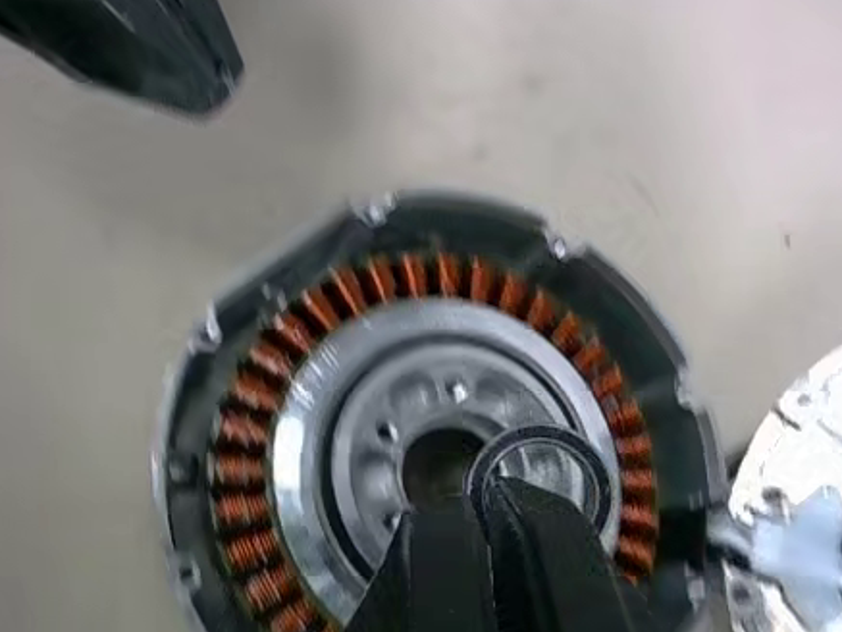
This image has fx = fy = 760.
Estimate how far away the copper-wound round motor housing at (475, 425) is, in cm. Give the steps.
True size ≈ 8.9 cm
Edge pixels: (162, 515), (683, 367)
Size in pixels = sqrt((683 - 162)^2 + (515 - 367)^2) = 542 px
Distance from the camera = focal length * true size / size in pixels = 760 * 8.9 / 542 = 12.5 cm
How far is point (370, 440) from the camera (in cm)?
12.2
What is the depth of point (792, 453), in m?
0.129
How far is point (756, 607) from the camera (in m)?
0.125
